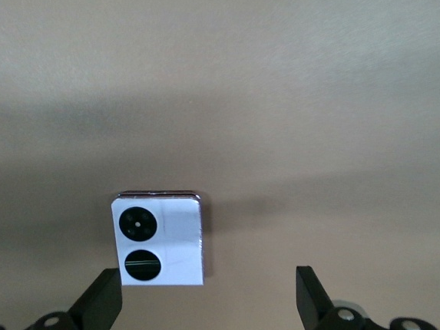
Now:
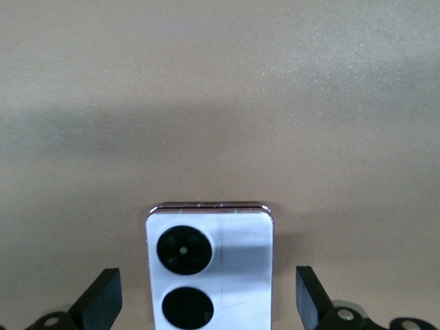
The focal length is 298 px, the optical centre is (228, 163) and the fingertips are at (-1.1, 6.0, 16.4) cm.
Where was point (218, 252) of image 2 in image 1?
[161, 225]
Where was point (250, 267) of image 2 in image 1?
[185, 236]
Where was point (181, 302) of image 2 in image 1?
[138, 260]
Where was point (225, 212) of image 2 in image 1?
[165, 198]
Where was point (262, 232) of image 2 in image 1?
[191, 212]
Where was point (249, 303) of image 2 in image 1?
[185, 261]
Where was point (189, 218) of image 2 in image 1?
[140, 202]
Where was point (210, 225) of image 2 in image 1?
[155, 207]
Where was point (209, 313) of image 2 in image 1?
[158, 268]
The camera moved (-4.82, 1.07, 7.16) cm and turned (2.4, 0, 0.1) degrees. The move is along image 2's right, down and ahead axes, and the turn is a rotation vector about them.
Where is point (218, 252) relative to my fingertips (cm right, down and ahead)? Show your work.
Match in image 1: (161, 225)
Lens distortion: small
Without the rotation = (161, 225) rotated by (-2.4, 0, -0.1) degrees = (160, 238)
Parallax in x = 160 − 218 = -58 px
Pixels from centre = 160 − 228 = -68 px
Depth = (focal length × move right − pixels from centre × move ahead) / parallax = (298 × (-4.82) − (-68) × 7.16) / (-58) = (-1436.36 − (-486.88)) / (-58) = -949.48 / (-58) = 16.4 cm
Right of the camera = (x − centre x) × depth / focal length = (218 − 228) × 16.4 / 298 = -0.6 cm
Down from the camera = (y − centre y) × depth / focal length = (252 − 163) × 16.4 / 298 = 4.9 cm
Offset = (right, down, depth) − fingertips = (-0.6, 4.9, 16.4) − (-1.1, 6.0, 16.4) = (0.5, -1.1, 0.0) cm
If I closed now, would that point be between the fingertips? maybe
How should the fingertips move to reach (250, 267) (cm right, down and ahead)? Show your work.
Match in image 1: (185, 236)
Lens distortion: small
Without the rotation = (185, 236) rotated by (-2.4, 0, -0.1) degrees = (185, 249)
Parallax in x = 185 − 250 = -65 px
Pixels from centre = 185 − 228 = -43 px
Depth = (focal length × move right − pixels from centre × move ahead) / parallax = (298 × (-4.82) − (-43) × 7.16) / (-65) = (-1436.36 − (-307.88)) / (-65) = -1128.48 / (-65) = 17.4 cm
Right of the camera = (x − centre x) × depth / focal length = (250 − 228) × 17.4 / 298 = 1.3 cm
Down from the camera = (y − centre y) × depth / focal length = (267 − 163) × 17.4 / 298 = 6.1 cm
Offset = (right, down, depth) − fingertips = (1.3, 6.1, 17.4) − (-1.1, 6.0, 16.4) = (2.4, 0.1, 1.0) cm
If I closed now, would that point be between the fingertips? maybe
